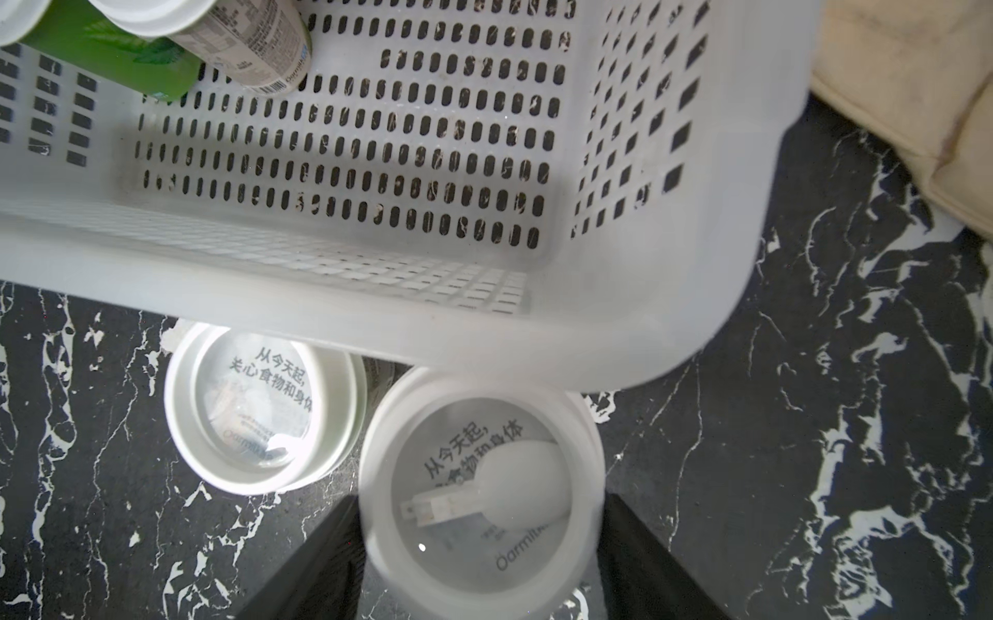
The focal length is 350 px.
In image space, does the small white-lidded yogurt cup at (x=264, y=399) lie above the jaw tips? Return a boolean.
true
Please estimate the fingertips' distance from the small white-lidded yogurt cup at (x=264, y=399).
9.4 centimetres
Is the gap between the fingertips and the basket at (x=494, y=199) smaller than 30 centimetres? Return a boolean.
true
